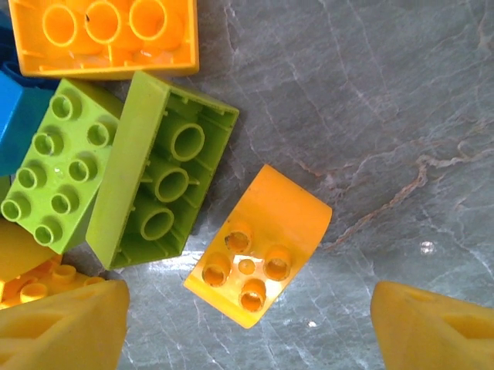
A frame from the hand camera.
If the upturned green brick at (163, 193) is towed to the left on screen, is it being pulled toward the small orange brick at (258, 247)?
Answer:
no
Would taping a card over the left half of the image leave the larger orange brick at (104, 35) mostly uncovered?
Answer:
no
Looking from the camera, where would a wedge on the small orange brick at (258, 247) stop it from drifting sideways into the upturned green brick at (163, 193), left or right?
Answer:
left
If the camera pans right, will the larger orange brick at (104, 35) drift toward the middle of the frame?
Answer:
no
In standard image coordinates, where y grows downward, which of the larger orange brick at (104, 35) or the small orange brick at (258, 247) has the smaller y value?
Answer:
the larger orange brick
